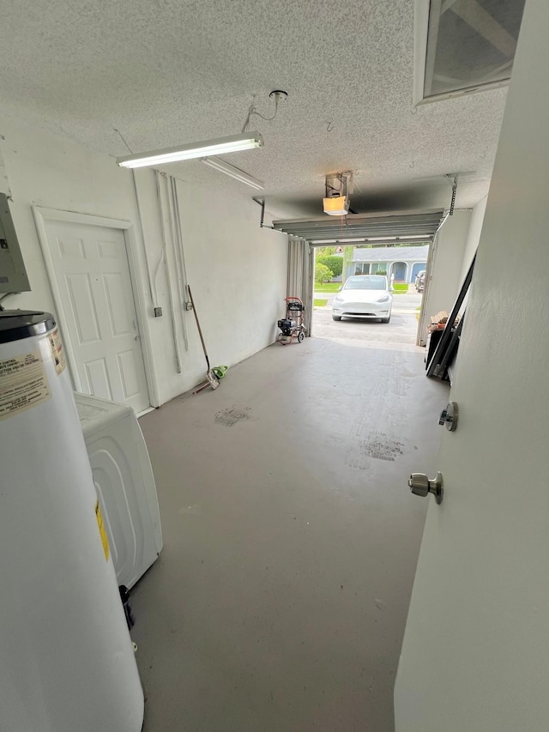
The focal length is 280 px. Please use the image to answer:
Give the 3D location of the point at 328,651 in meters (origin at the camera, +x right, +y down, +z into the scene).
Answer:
(0.23, 1.22, 1.21)

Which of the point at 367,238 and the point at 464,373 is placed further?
the point at 367,238

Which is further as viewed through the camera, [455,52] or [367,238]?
[367,238]

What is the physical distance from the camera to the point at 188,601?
140 cm

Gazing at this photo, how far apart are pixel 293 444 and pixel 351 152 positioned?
2818 mm

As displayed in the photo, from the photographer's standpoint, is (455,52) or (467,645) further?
(455,52)

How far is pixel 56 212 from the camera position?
7.32 ft

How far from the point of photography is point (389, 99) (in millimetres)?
1845

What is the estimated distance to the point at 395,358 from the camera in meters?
5.24

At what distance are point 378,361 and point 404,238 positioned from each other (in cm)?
285

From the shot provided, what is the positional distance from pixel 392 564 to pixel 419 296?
1635 centimetres

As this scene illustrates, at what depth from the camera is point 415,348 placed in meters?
5.84

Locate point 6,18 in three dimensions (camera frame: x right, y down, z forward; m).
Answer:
(-1.15, -1.49, 1.22)

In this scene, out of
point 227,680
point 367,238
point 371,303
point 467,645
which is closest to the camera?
point 467,645

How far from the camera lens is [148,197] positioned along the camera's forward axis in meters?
3.02

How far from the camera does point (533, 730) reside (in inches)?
12.4

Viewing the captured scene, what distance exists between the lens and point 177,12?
1236 millimetres

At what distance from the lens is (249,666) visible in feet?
3.84

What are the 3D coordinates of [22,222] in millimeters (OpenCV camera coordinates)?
(-1819, -1035, 2059)

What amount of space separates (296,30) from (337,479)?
2642 millimetres

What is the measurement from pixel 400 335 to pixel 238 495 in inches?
243

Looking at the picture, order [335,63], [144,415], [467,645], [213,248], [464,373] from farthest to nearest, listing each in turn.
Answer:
[213,248] > [144,415] > [335,63] > [464,373] > [467,645]

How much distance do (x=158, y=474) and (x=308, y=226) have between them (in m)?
4.49
